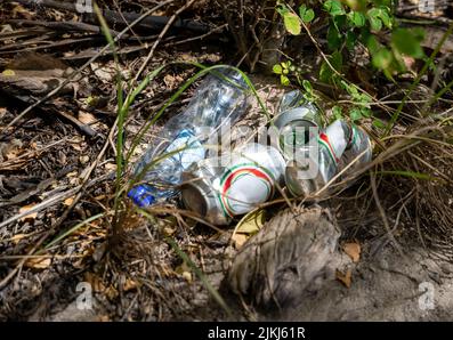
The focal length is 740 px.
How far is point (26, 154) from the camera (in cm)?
84.9
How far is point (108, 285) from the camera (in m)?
0.733
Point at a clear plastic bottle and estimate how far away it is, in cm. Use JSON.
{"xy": [189, 135], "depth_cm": 87.5}
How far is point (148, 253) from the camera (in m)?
0.745
